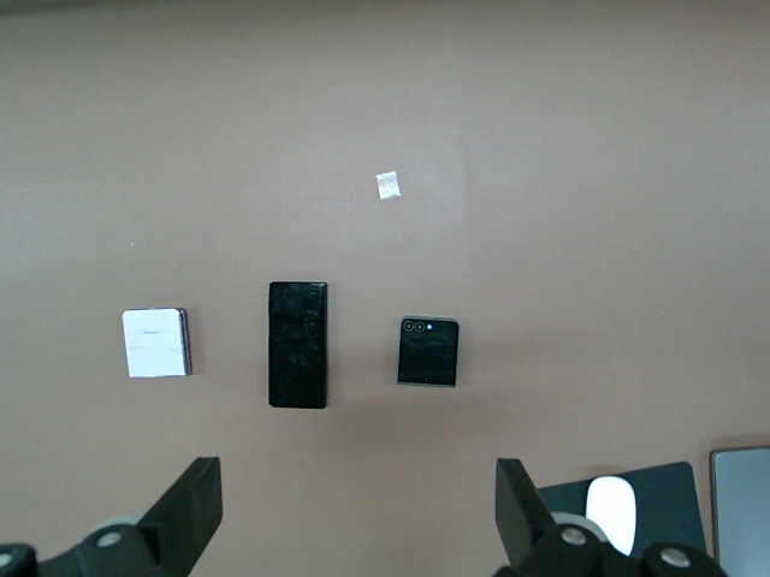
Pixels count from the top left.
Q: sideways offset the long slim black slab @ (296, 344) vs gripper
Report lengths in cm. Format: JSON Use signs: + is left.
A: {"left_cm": 10.3}
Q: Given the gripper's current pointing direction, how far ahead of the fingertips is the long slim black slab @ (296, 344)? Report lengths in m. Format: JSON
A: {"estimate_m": 0.404}
